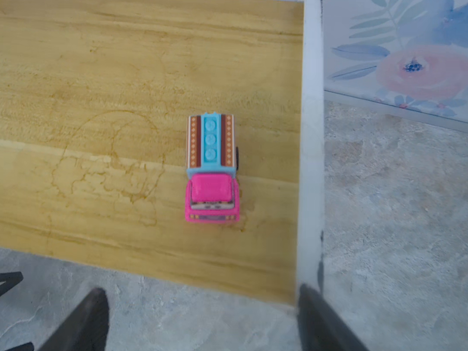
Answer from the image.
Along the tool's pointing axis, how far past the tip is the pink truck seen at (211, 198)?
5.3 cm.
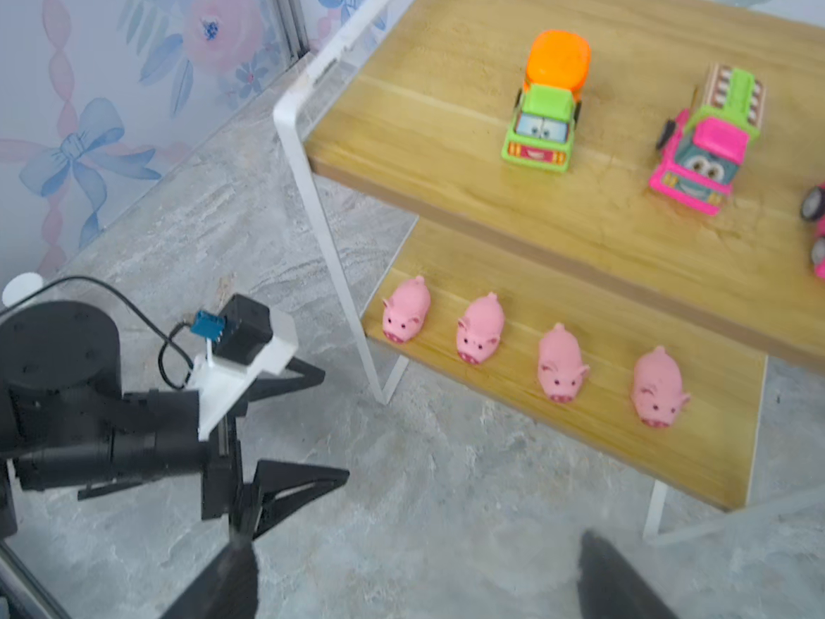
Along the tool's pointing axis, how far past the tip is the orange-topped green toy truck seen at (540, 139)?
14.8 cm.
